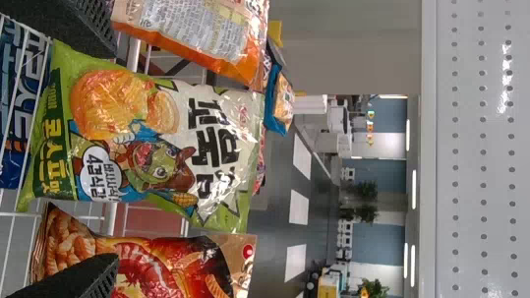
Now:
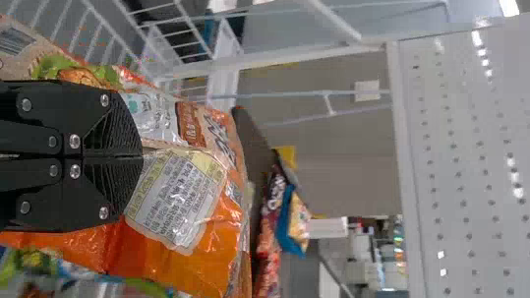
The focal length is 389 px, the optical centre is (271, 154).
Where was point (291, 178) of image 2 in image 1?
[277, 57]
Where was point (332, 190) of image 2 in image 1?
[317, 69]
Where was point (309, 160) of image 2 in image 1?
[296, 38]
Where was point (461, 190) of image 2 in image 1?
[482, 119]
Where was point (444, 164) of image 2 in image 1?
[470, 92]
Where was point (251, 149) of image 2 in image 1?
hidden
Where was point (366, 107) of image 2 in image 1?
out of view
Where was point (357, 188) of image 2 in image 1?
[342, 68]
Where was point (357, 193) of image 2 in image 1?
[341, 72]
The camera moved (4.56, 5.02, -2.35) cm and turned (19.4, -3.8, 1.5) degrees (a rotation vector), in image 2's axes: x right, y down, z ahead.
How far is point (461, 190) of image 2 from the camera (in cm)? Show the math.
In image 1: (482, 119)
Lens distortion: small
With the camera's turn undone = (482, 119) rotated by (-19.4, 3.8, -1.5) degrees = (524, 248)
Disparity in x = 524 - 461 = 63 px
Pixels from centre = 524 - 271 = 253 px
Depth = (focal length * move right - pixels from centre * move ahead) / disparity = (389 * 4.56 - 253 * (-2.35)) / 63 = (1773.84 - (-594.55)) / 63 = 2368.39 / 63 = 37.6 cm
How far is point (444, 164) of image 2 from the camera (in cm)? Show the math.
In image 1: (470, 92)
Lens distortion: small
With the camera's turn undone = (470, 92) rotated by (-19.4, 3.8, -1.5) degrees = (504, 219)
Disparity in x = 504 - 444 = 60 px
Pixels from centre = 504 - 271 = 233 px
Depth = (focal length * move right - pixels from centre * move ahead) / disparity = (389 * 4.56 - 233 * (-2.35)) / 60 = (1773.84 - (-547.55)) / 60 = 2321.39 / 60 = 38.7 cm
